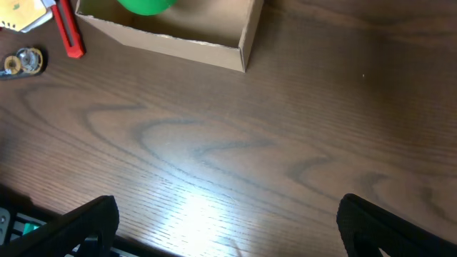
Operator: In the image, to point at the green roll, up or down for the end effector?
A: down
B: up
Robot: B
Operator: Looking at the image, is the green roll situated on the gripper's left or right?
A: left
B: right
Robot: A
